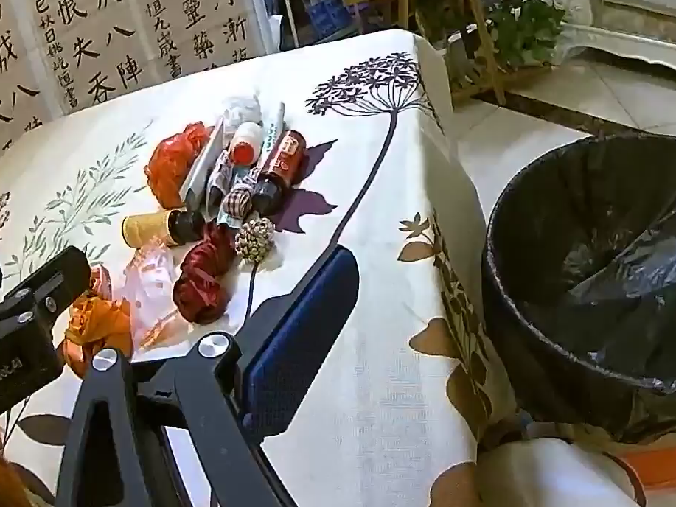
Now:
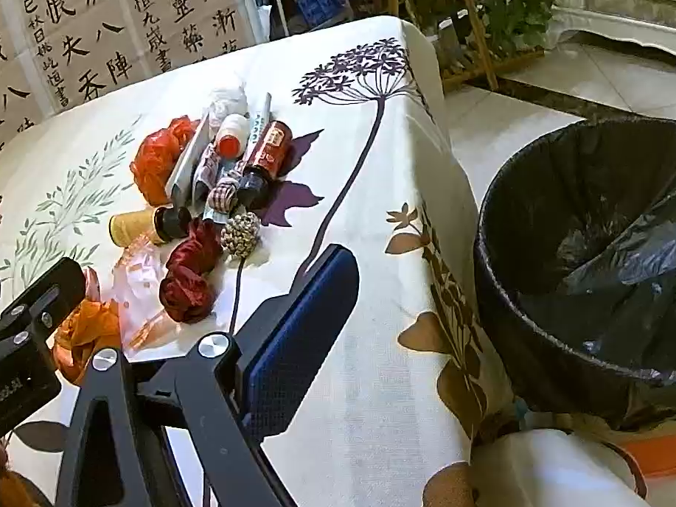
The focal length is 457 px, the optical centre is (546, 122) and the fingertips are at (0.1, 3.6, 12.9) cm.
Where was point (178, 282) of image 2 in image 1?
[192, 283]
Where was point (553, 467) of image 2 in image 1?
[555, 474]
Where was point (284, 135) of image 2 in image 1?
[298, 144]
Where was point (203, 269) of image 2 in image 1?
[216, 271]
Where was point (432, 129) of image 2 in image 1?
[443, 142]
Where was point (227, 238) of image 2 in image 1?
[241, 242]
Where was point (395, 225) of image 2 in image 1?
[407, 233]
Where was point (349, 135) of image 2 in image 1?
[362, 146]
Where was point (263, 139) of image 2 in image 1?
[277, 147]
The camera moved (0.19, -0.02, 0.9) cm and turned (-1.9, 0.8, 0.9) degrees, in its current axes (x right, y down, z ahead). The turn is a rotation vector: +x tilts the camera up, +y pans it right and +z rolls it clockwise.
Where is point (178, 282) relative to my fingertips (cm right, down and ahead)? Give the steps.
In image 1: (192, 283)
Lens distortion: too large to triangulate
Depth by eye ≈ 16.8 cm
Right of the camera ≈ -19.2 cm
Down from the camera ≈ 8.4 cm
From the fingertips = (right, down, depth) - fingertips = (-19.2, 8.4, 16.8) - (0.1, 3.6, 12.9) = (-19.3, 4.8, 3.9) cm
Between the fingers? no
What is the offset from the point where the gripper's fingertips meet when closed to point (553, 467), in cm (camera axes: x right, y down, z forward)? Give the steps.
In image 1: (555, 474)
Lens distortion: too large to triangulate
Depth by eye ≈ 24.4 cm
Right of the camera ≈ 0.4 cm
Down from the camera ≈ 23.4 cm
From the fingertips = (right, down, depth) - fingertips = (0.4, 23.4, 24.4) - (0.1, 3.6, 12.9) = (0.3, 19.8, 11.5) cm
Between the fingers? no
